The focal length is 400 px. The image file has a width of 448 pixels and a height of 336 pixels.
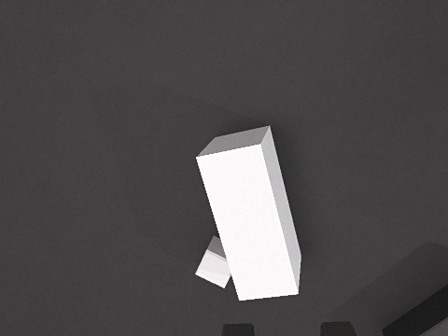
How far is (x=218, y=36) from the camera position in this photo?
0.233 metres

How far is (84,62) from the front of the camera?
0.256 metres

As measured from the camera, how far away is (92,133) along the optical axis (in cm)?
27.2

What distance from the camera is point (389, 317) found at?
0.879 ft

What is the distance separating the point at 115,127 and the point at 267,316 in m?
0.169

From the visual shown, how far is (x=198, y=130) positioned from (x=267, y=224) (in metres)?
0.076

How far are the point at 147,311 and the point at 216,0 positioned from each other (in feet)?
0.743

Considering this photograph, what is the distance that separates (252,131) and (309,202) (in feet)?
0.193

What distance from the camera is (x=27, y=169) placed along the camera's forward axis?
0.959 ft

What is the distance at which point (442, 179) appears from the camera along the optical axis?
231 millimetres

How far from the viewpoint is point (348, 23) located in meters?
0.215

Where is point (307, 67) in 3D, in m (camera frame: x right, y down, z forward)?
(0.048, -0.057, 0.227)

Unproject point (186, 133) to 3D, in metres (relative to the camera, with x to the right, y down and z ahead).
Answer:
(-0.024, -0.022, 0.257)

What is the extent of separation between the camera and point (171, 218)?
0.919ft

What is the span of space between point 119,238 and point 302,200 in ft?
0.442

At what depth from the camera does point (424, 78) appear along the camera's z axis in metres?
0.215

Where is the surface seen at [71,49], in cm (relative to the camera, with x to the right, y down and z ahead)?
(-9.4, -7.4, 25.5)
